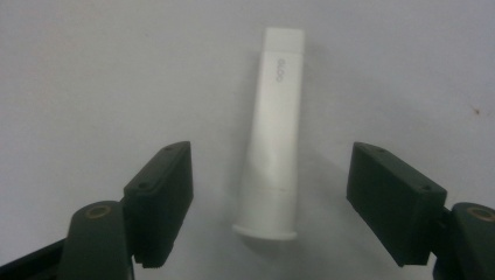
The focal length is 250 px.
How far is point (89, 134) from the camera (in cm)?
13.2
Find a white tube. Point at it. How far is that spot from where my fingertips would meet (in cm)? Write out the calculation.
Where the fingertips would meet: at (267, 154), depth: about 11.2 cm
White tube: at (273, 140), depth: about 10.2 cm
Forward = object depth - fingertip depth = 10.2 - 11.2 = -1.0 cm
Right of the fingertips: about 0.2 cm
Down from the fingertips: about -0.6 cm
Total distance = sqrt(forward^2 + right^2 + down^2) = sqrt((-1.0)^2 + 0.2^2 + (-0.6)^2) = 1.2 cm
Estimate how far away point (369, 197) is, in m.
0.08
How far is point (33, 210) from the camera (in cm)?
12.8
